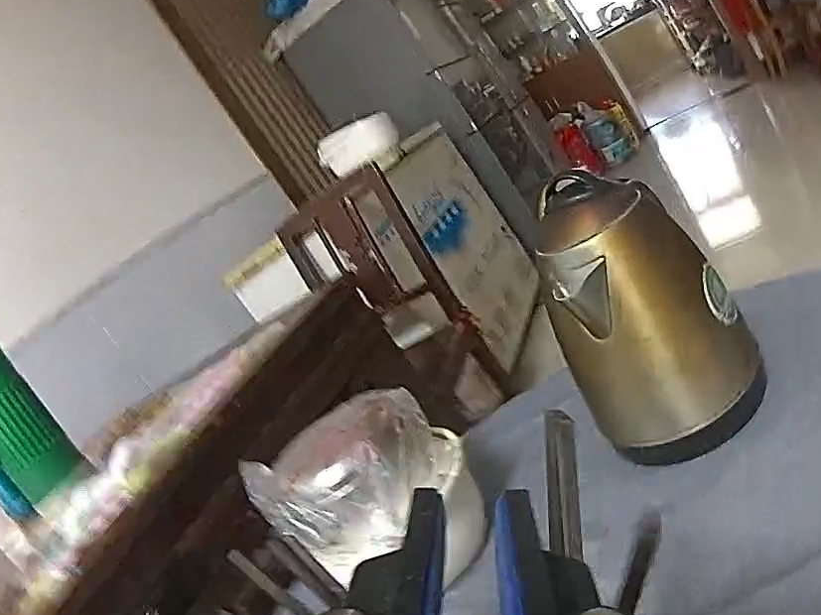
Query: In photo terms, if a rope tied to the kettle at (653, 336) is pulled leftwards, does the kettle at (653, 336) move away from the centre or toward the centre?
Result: toward the centre
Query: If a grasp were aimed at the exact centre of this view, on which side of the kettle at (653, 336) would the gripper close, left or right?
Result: left
